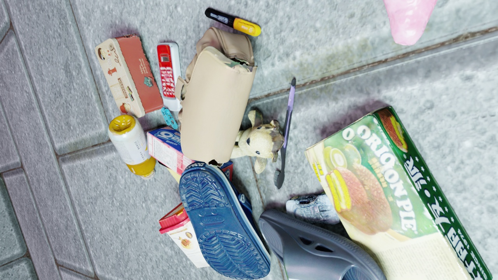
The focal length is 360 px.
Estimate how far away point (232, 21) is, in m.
0.57
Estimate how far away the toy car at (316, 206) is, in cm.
55.1
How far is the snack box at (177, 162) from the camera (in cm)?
71.6
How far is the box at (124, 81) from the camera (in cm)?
77.0
